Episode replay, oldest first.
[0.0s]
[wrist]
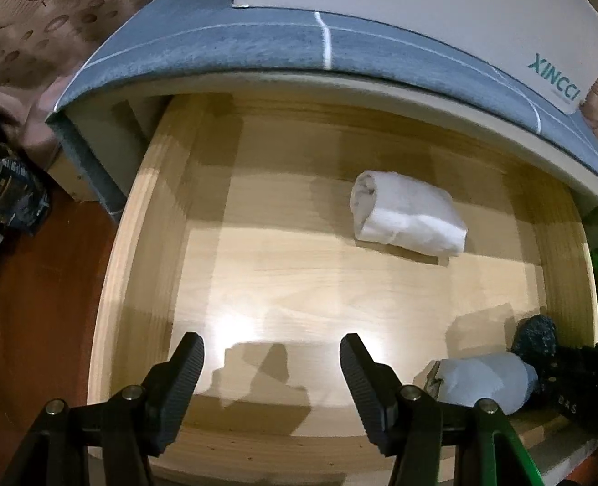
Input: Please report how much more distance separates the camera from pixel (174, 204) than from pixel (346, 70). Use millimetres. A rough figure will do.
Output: around 86 mm
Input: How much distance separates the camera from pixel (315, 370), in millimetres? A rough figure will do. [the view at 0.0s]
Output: around 184 mm
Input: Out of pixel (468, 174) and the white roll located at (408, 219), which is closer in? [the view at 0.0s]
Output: the white roll located at (408, 219)
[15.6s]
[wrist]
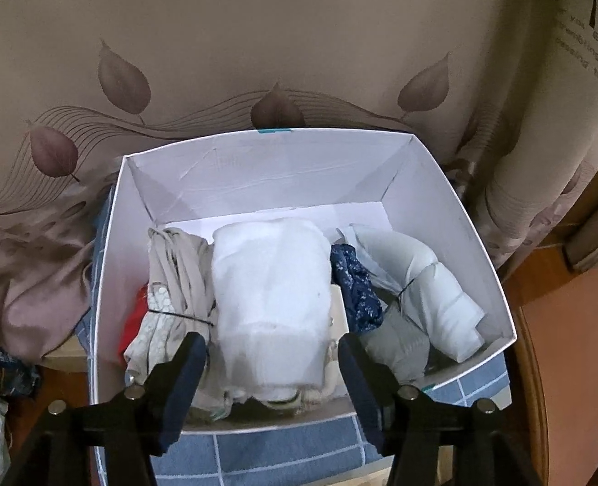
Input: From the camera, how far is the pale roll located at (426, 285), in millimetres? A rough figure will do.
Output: around 218 mm
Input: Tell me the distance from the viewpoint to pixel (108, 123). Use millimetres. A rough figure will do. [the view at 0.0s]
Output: around 124 mm
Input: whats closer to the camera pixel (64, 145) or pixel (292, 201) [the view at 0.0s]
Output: pixel (64, 145)
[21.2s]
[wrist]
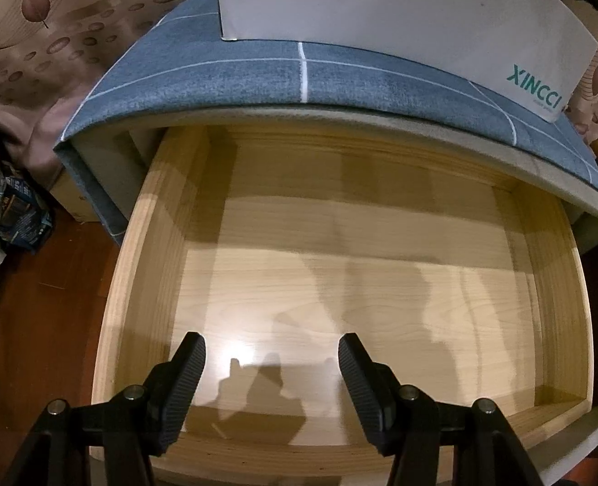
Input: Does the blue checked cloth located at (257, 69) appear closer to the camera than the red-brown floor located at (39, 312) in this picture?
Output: yes
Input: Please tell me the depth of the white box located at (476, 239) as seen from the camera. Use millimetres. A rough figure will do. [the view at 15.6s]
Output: around 202 mm
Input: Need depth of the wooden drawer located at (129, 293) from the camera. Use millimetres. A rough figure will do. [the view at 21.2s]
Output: around 136 mm
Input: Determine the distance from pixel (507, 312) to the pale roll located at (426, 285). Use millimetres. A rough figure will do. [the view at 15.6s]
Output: around 76 mm
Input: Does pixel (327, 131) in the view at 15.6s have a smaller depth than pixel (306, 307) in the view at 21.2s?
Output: no
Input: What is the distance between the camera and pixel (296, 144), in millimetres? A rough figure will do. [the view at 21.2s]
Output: around 285 mm
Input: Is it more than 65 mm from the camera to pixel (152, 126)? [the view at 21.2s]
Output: yes
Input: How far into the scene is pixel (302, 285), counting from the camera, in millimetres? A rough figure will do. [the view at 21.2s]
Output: around 223 mm
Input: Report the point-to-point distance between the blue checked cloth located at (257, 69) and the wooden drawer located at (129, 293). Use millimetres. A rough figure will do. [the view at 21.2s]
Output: around 136 mm
